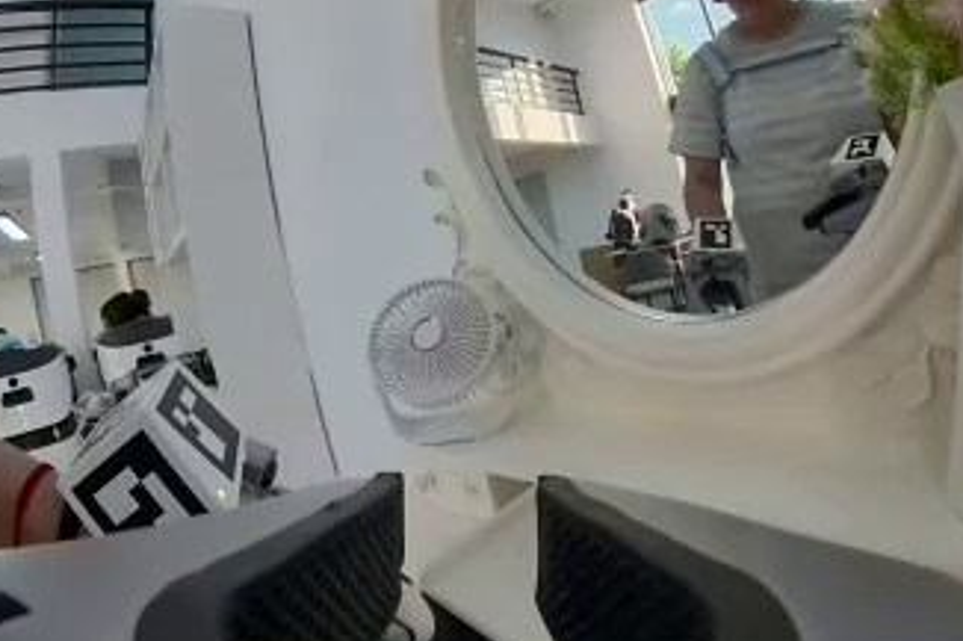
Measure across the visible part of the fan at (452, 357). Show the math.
True span ≈ 16.2 cm
Edges: (376, 383), (511, 338)
Apparent span = sqrt((511 - 376)^2 + (383 - 338)^2) = 142 px
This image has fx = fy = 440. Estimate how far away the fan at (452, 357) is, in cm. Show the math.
Depth = focal length * true span / apparent span = 440 * 16.2 / 142 = 50.2 cm
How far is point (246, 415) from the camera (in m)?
1.076
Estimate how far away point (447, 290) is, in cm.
51.0
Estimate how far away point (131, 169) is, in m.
3.018
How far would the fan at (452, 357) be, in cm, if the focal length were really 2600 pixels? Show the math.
Depth = focal length * true span / apparent span = 2600 * 16.2 / 142 = 296.6 cm
